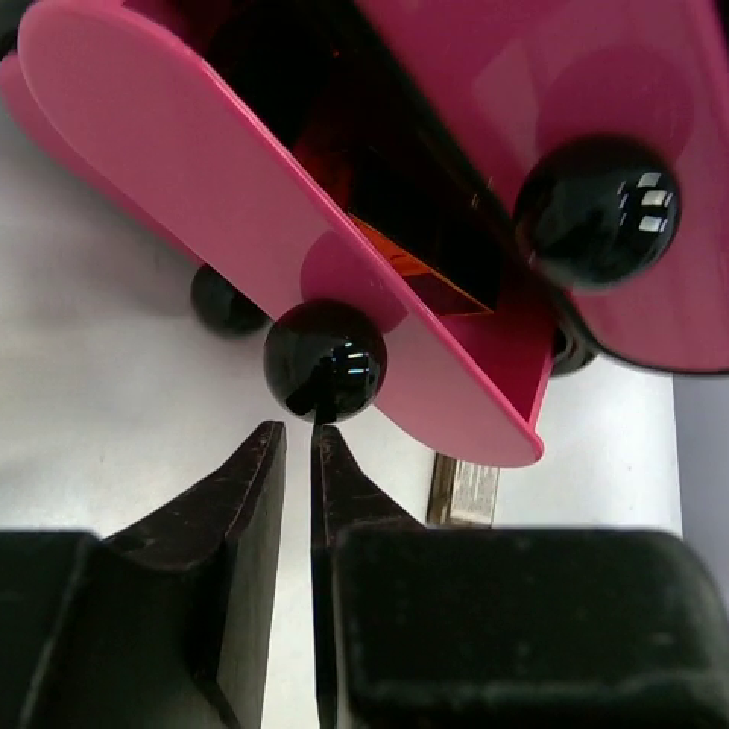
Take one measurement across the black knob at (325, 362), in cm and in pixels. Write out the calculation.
Physical span ≈ 3.0 cm
Edge pixels: (265, 362), (386, 362)
Apparent span = 386 - 265 = 121 px
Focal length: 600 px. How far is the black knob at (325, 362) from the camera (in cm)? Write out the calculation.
Distance from the camera = focal length · physical span / apparent span = 600 · 3.0 / 121 = 14.9 cm
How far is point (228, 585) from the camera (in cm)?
7.0
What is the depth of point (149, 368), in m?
0.217
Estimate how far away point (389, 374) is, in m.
0.171
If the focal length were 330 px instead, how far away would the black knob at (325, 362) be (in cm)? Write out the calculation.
Distance from the camera = focal length · physical span / apparent span = 330 · 3.0 / 121 = 8.2 cm
